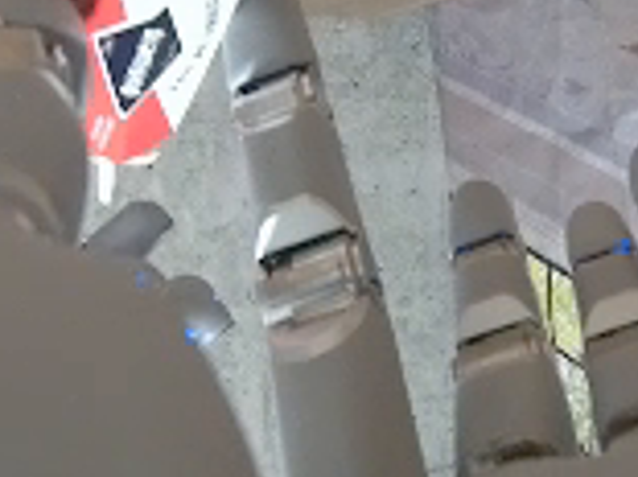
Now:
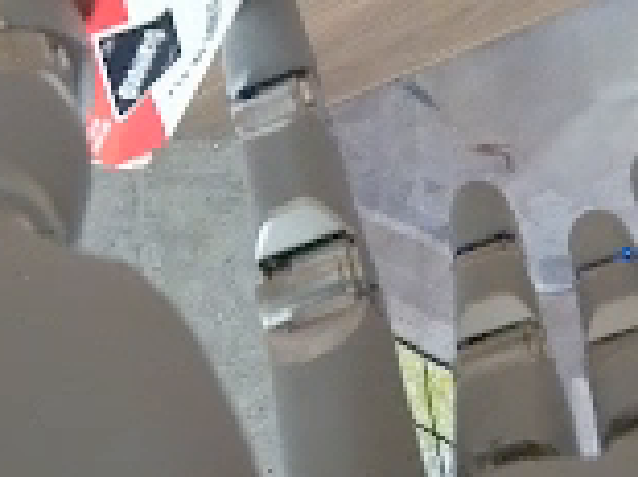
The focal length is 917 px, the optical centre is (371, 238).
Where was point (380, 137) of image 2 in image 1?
[518, 30]
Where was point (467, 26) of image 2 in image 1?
out of view
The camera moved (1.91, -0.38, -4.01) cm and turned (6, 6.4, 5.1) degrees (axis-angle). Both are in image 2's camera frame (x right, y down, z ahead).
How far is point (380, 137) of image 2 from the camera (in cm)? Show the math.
Match in image 1: (518, 30)
Lens distortion: small, but non-square pixels can throw off triangulation
Depth ≈ 89.8 cm
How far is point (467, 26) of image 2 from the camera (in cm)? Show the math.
Match in image 1: out of view, so can't triangulate
Depth ≈ 68.7 cm
